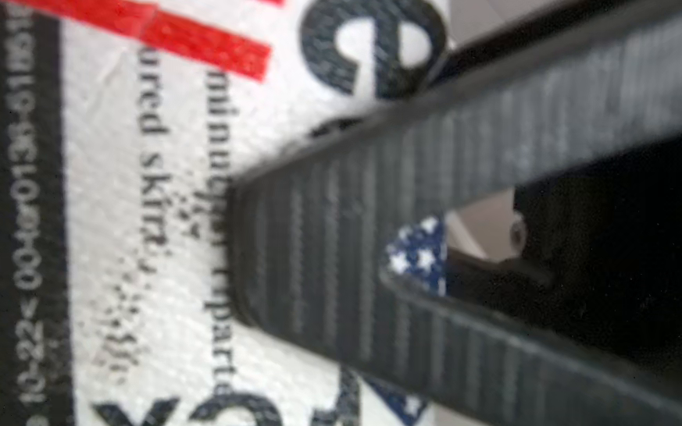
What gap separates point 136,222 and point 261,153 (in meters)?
0.016

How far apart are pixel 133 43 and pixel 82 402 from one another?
0.122 feet

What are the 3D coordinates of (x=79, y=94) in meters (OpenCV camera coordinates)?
(-0.029, -0.012, 0.053)

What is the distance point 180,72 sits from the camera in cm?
5.6

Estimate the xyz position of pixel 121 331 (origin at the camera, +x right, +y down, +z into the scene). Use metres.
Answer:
(-0.024, 0.012, 0.053)

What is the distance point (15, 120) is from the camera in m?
0.052

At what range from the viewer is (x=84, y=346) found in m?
0.052

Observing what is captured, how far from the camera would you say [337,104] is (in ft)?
0.203

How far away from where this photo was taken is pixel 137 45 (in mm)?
55

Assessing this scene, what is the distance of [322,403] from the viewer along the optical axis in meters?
0.062

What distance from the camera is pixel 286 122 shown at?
0.059 metres

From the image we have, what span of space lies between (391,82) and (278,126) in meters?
0.015

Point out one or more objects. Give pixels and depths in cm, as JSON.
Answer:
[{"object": "flag-print case", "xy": [179, 340], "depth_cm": 5.5}]

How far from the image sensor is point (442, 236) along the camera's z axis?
68 millimetres
